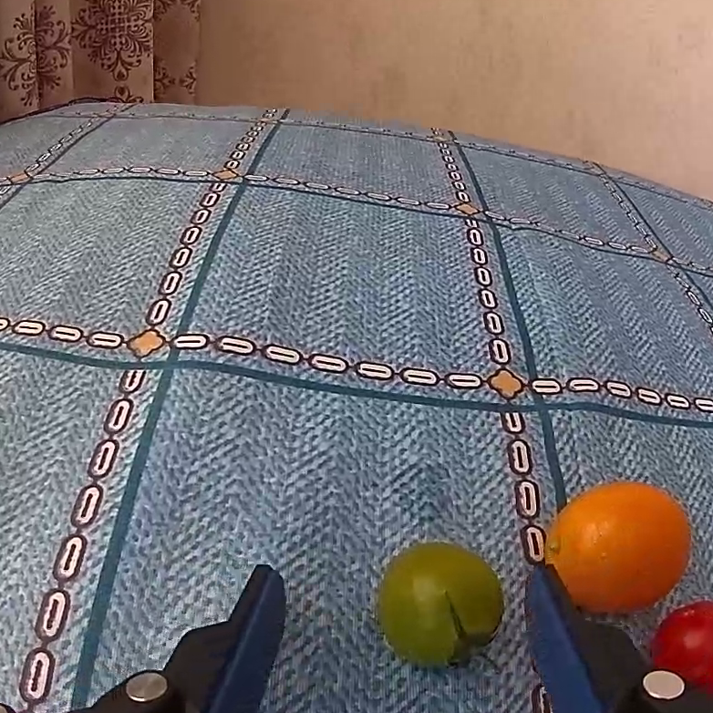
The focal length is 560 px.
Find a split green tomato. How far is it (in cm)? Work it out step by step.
Pixel: (439, 603)
Endpoints: (379, 586), (499, 626)
Apparent size = √((499 - 379)² + (626 - 586)²) = 126 px
True size ≈ 2.9 cm
Distance = focal length × true size / apparent size = 560 × 2.9 / 126 = 12.9 cm
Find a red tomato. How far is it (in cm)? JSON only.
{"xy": [699, 648], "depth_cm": 12.6}
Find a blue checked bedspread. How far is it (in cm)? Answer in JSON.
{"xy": [316, 407], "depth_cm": 17.9}
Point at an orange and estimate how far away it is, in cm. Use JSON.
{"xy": [622, 545], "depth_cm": 13.3}
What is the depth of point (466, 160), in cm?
34.7
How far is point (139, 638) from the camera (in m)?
0.120
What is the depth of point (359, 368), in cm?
19.4
